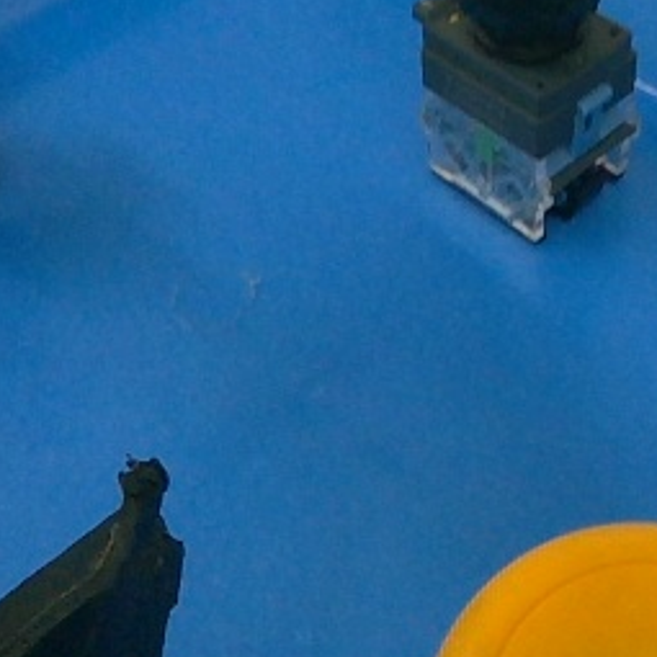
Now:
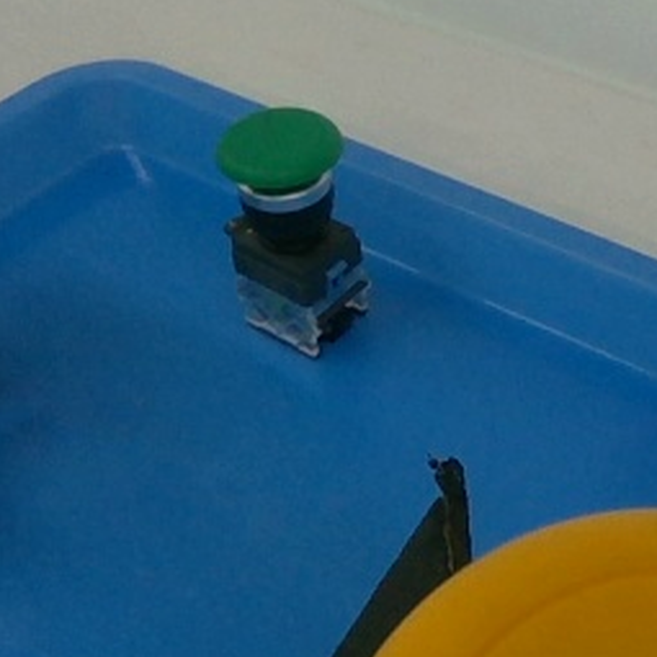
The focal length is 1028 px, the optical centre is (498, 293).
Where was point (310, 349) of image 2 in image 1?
[530, 228]
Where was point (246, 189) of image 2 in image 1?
out of view
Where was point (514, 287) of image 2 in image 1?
out of view
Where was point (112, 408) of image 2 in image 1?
[208, 283]
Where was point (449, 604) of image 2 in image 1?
on the gripper
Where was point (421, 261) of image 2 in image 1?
out of view
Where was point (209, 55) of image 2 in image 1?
out of view
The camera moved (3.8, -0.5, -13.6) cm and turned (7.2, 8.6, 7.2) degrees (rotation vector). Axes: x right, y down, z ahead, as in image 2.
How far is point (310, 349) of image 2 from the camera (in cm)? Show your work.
Same point in image 1: (530, 228)
Lens distortion: small
Corrected for the turn = (530, 228) rotated by (-7.2, -8.6, -7.2) degrees = (375, 363)
Shift in x = 375 − 310 = 65 px
Pixels from centre = 375 − 498 = -123 px
Depth = (focal length × move right − pixels from centre × move ahead) ÷ shift = (1028 × 3.8 − (-123) × (-13.6)) ÷ 65 = (3906.4 − 1672.8) ÷ 65 = 2233.6 ÷ 65 = 34.4 cm
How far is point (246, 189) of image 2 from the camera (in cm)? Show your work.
Same point in image 1: out of view, so can't triangulate
Estimated depth ≈ 30.9 cm
